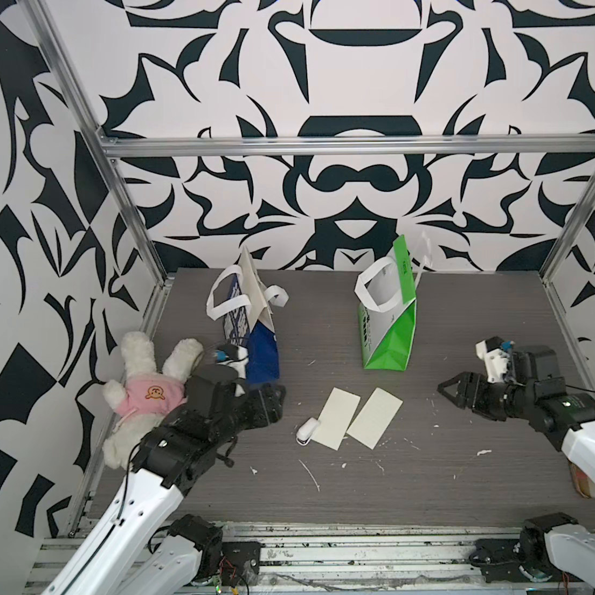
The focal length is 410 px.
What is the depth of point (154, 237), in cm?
115.6
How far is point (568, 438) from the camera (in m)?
0.55
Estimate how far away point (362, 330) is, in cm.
105.1
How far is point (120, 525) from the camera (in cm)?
45.5
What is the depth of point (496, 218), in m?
1.13
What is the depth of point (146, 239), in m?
1.15
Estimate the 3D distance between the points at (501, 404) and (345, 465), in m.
0.36
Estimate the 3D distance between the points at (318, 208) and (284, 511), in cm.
74.2
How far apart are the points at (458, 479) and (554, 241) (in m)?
0.75
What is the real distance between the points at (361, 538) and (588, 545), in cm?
38.3
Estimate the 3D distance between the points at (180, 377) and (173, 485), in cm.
48.6
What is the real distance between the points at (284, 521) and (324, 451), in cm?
16.1
